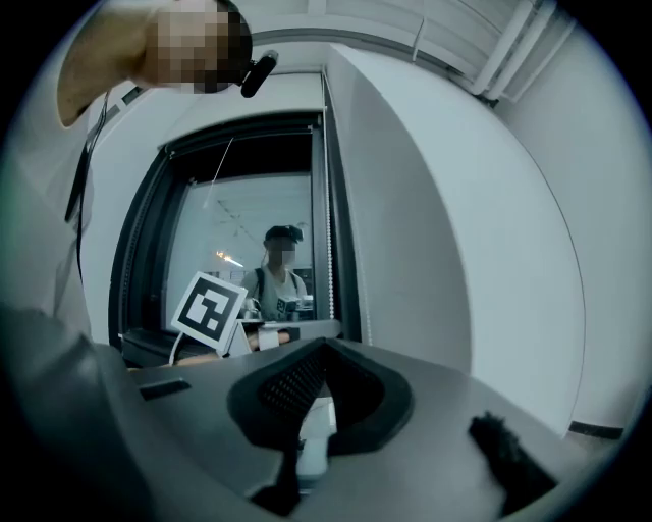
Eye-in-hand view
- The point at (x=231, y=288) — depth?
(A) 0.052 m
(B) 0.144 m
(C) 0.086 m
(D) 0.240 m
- B
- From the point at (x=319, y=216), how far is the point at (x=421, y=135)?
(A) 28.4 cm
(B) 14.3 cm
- A
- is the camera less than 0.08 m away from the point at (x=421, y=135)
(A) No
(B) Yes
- A
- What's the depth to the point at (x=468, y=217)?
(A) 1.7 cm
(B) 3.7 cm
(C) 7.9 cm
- C
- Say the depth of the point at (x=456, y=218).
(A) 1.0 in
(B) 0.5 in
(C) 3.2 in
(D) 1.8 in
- C
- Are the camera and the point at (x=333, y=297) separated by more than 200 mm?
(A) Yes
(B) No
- A
